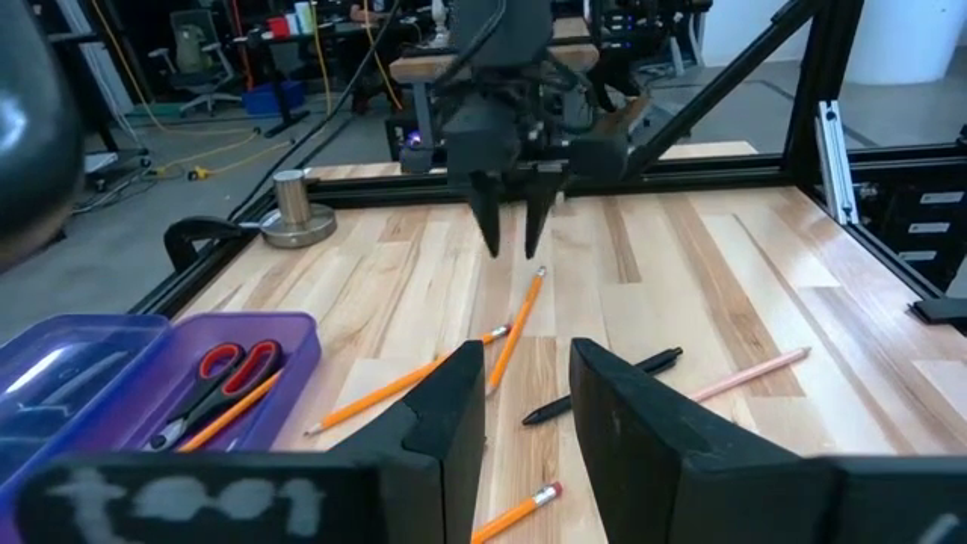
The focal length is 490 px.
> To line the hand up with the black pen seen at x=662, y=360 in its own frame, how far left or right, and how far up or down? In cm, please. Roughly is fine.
To line the gripper up with the black pen seen at x=662, y=360 in its own frame, it should move 13 centimetres right and 14 centimetres down.
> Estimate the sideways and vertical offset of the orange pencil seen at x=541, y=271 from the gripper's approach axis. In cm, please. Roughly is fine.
The gripper should go 5 centimetres right and 12 centimetres down.
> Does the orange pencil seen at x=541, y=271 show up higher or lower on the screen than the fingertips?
The orange pencil seen at x=541, y=271 is higher in the photo.
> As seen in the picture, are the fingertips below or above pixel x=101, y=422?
In the picture, the fingertips are above pixel x=101, y=422.
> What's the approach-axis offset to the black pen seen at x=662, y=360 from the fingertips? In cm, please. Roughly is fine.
Estimated 24 centimetres.
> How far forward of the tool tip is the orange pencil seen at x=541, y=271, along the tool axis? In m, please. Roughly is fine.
0.40 metres along the approach axis.
